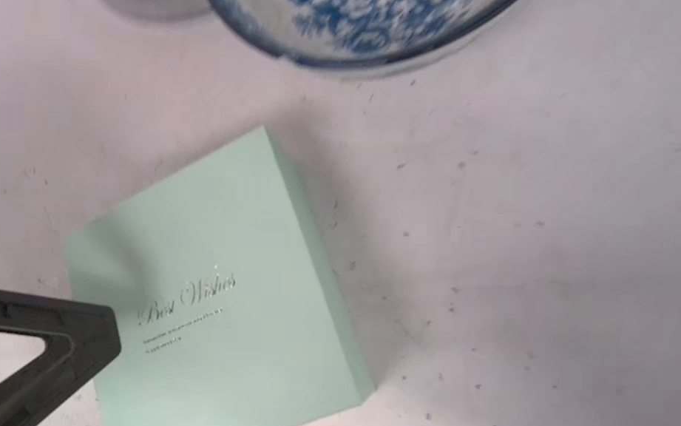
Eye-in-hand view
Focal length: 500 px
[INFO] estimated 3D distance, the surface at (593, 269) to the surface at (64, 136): 243mm
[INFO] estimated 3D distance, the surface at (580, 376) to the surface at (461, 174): 75mm
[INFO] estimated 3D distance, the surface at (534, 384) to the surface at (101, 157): 209mm
